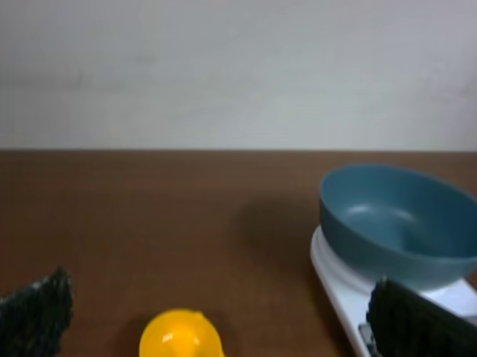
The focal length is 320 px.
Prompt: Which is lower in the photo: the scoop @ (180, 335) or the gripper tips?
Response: The scoop @ (180, 335)

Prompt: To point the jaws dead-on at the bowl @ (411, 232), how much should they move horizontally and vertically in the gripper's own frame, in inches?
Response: Right: 8.8in / down: 6.2in

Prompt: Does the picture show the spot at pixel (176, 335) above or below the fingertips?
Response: Below

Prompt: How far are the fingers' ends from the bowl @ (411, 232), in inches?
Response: 14.6in

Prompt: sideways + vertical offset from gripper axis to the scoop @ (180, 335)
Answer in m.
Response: Left: 0.039m / down: 0.169m

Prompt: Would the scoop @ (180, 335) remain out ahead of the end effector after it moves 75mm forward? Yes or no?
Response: Yes

